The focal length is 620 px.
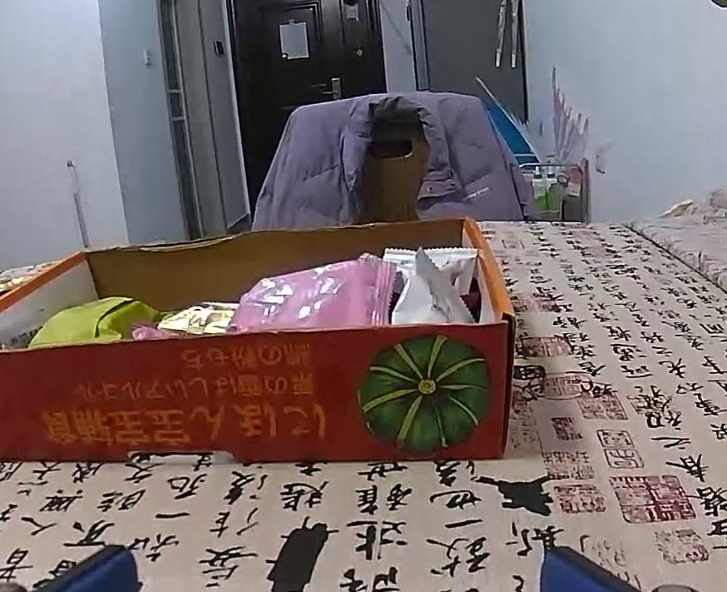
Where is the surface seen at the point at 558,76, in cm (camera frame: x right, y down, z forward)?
(79.3, -92.7, 235.8)

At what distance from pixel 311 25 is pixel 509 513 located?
491.4cm

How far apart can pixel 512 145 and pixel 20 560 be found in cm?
250.7

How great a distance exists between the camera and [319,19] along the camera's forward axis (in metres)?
4.565

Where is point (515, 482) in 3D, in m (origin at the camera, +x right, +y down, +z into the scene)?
(0.069, 0.082, 0.264)

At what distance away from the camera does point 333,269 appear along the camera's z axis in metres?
0.330

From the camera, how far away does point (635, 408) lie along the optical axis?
1.047ft

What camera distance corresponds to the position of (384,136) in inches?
52.82

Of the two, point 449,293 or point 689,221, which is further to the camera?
point 689,221

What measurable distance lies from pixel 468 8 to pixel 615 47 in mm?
1468

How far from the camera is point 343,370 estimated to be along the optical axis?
0.271 metres

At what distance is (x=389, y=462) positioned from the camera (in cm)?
28.7

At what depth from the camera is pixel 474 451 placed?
28.2 cm

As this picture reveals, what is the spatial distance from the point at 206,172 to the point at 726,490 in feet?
13.811

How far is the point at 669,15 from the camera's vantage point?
1243 millimetres

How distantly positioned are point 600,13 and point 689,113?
27.80 inches

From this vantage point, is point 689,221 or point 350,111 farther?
point 350,111

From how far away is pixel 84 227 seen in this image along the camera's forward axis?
286.2cm

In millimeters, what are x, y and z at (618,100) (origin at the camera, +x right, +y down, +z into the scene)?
(756, -611, 1691)

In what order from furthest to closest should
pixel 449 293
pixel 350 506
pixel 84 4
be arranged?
pixel 84 4, pixel 449 293, pixel 350 506

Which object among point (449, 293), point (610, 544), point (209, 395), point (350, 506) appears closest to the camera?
point (610, 544)

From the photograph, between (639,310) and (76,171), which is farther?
(76,171)

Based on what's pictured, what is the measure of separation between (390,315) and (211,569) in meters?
0.153
